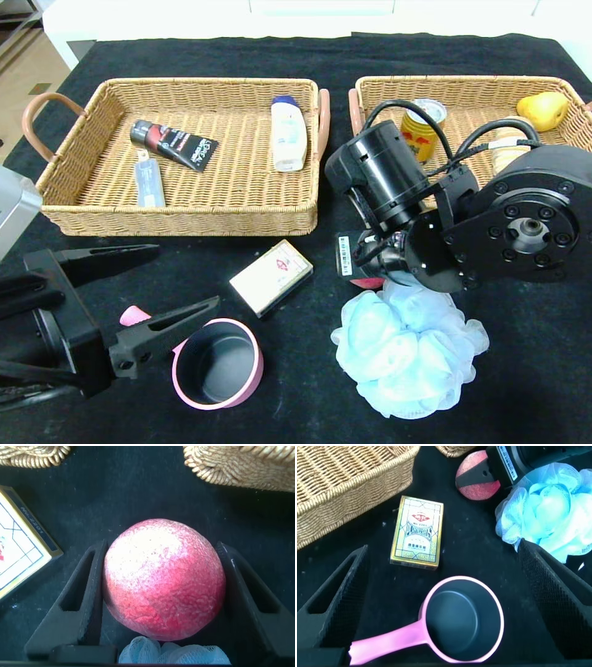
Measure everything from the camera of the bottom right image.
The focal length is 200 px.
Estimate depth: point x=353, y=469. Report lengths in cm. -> 27.5 cm
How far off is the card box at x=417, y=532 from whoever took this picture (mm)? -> 256 mm
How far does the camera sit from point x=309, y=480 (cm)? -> 25.1 cm
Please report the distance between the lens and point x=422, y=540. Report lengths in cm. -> 25.4 cm
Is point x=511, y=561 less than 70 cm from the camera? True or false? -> True
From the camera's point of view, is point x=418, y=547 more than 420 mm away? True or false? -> False
